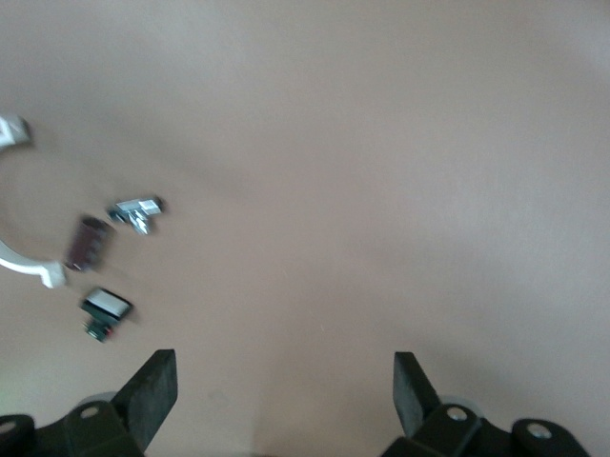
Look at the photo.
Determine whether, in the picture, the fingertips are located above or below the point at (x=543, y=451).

above

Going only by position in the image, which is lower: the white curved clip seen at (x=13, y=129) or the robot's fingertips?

the robot's fingertips

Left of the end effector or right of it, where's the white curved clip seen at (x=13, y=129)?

left

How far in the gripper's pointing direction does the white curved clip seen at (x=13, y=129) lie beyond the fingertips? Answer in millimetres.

around 257 millimetres

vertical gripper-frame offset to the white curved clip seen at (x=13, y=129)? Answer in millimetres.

up 156 millimetres

